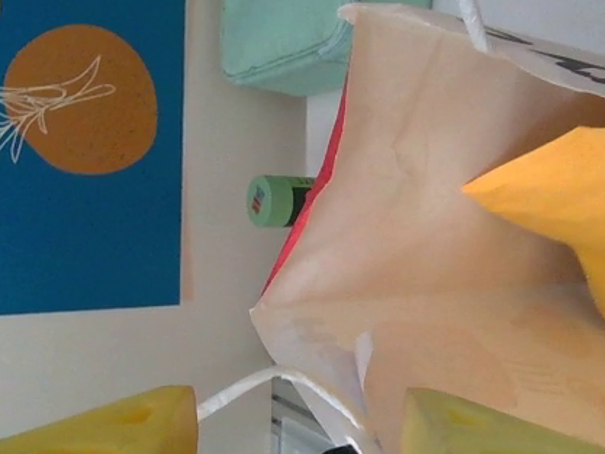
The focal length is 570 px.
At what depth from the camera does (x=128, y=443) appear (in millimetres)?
72

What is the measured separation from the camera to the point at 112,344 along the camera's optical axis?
61.5cm

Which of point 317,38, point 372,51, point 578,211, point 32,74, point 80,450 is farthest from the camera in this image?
point 32,74

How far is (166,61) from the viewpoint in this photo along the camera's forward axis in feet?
2.12

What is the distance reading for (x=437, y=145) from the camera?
0.22 metres

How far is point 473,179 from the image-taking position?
233 millimetres

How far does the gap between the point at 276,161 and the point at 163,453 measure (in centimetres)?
65.6

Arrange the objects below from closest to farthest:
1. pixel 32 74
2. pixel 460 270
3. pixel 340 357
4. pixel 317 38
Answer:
1. pixel 340 357
2. pixel 460 270
3. pixel 317 38
4. pixel 32 74

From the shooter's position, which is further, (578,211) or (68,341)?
(68,341)

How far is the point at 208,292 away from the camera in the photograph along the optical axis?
67.3 cm

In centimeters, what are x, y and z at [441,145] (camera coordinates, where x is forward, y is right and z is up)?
(21.9, 5.3, 3.1)

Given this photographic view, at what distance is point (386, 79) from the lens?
18.3 centimetres

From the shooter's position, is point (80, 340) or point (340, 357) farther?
point (80, 340)

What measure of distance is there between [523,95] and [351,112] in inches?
3.22

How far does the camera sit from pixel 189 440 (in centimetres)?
8.9

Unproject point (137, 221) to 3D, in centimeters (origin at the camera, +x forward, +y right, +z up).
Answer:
(62.8, -18.3, 0.7)

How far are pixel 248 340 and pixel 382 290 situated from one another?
49.2 cm

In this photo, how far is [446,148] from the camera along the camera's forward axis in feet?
0.72

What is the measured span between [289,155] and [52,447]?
0.67 metres

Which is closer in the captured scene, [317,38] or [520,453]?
[520,453]

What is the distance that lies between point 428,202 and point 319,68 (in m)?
0.34

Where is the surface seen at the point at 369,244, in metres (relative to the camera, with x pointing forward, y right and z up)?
(0.218, 0.025, -0.006)

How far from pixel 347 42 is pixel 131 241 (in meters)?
0.32
